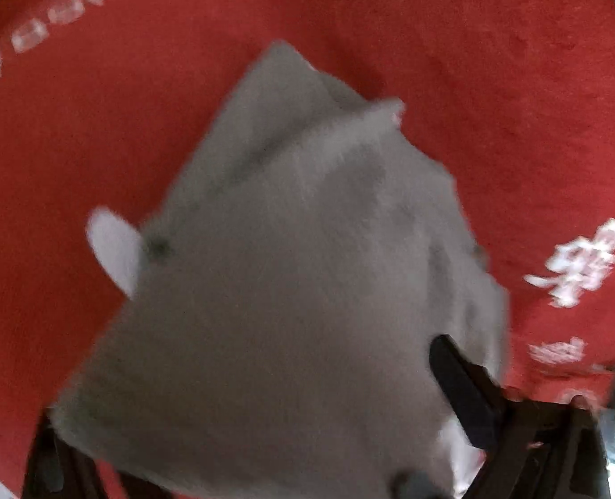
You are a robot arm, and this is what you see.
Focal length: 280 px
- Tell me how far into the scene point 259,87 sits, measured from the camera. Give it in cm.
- 13.1 centimetres
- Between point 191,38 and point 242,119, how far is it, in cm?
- 7.0 centimetres
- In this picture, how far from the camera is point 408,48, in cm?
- 14.9 centimetres
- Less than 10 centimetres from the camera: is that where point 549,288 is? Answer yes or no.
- no
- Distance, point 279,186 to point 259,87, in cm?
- 6.5 centimetres
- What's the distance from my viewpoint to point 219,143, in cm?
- 11.4 centimetres
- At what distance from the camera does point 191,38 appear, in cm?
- 11.5 centimetres
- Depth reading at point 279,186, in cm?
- 11.6 centimetres
